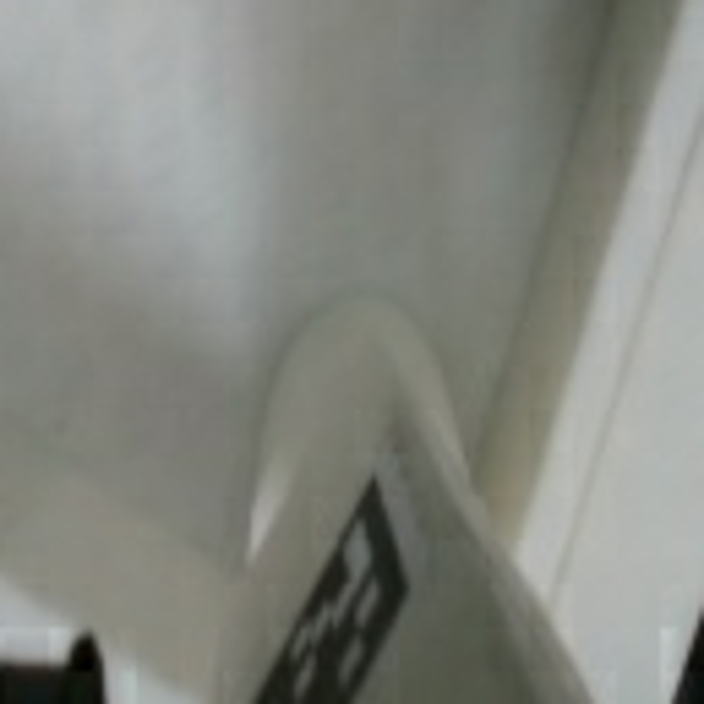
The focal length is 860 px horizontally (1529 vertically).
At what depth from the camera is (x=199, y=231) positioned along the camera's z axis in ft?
0.453

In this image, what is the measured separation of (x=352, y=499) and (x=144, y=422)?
59 millimetres

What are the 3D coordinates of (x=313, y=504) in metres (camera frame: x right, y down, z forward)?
(-0.005, 0.010, 0.105)

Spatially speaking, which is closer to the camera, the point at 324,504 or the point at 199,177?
the point at 324,504

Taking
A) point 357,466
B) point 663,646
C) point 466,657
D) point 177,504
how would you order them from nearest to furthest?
point 466,657, point 357,466, point 663,646, point 177,504

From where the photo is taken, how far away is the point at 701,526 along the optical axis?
121 mm

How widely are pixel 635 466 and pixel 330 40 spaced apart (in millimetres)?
58

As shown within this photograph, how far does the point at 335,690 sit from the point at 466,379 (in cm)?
7.2

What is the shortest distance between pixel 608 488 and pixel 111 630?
70 mm

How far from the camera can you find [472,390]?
14.4 cm

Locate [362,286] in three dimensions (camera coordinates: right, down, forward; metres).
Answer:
(0.002, -0.006, 0.140)

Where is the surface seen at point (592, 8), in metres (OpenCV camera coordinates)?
(0.038, -0.031, 0.133)

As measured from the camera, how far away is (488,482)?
0.453ft

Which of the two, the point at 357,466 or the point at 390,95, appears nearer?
the point at 357,466

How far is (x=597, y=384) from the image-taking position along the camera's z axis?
11.7 cm

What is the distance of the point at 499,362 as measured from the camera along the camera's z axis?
14.3 cm

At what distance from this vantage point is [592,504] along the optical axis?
120 mm

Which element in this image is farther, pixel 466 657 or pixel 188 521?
pixel 188 521

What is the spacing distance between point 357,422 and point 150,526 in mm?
51

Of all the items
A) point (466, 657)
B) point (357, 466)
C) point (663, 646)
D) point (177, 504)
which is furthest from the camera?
point (177, 504)

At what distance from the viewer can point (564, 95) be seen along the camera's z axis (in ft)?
0.444

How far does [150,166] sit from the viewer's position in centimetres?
13.6
